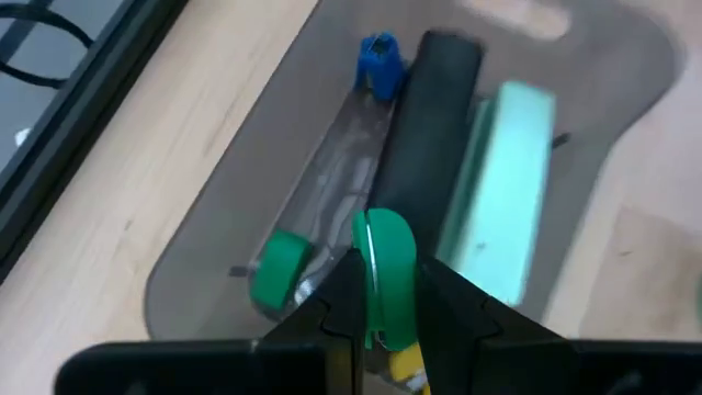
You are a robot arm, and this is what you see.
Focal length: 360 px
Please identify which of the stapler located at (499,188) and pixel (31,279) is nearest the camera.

The stapler located at (499,188) is in front.

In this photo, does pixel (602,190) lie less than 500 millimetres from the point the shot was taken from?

Yes.

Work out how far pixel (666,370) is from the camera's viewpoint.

Somewhere near 35 millimetres.

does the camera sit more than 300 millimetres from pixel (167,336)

No.

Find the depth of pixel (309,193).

203 millimetres from the camera.

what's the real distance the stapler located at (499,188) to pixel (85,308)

Best guess: 225 millimetres.

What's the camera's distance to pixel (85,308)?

194 millimetres from the camera.

